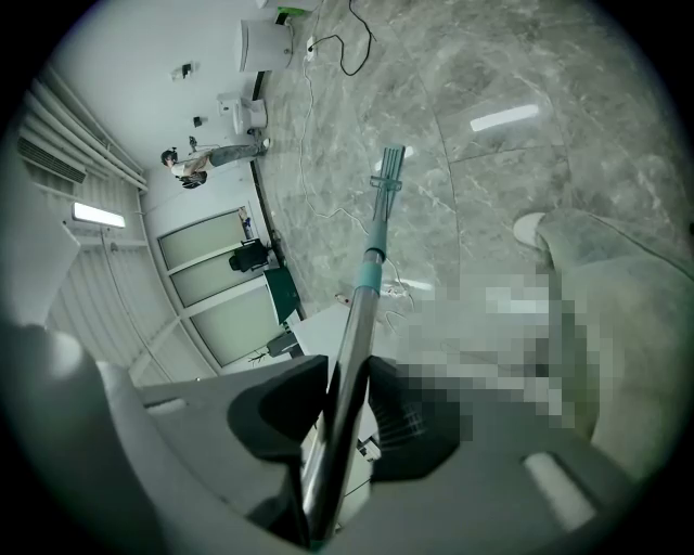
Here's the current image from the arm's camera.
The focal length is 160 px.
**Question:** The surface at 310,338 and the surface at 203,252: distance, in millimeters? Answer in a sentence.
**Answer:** Between the surface at 310,338 and the surface at 203,252, the distance is 3306 millimeters.

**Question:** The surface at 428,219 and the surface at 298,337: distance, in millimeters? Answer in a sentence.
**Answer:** Between the surface at 428,219 and the surface at 298,337, the distance is 1366 millimeters.

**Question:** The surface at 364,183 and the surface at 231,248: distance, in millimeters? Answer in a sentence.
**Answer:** Between the surface at 364,183 and the surface at 231,248, the distance is 3475 millimeters.

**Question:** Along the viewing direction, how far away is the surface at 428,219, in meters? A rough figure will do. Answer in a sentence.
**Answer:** The camera sees the surface at 428,219 at a depth of 0.63 meters.

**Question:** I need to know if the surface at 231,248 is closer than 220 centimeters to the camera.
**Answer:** no

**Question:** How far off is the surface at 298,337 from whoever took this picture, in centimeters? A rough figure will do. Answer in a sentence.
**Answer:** The estimated depth of the surface at 298,337 from the camera is 141 centimeters.

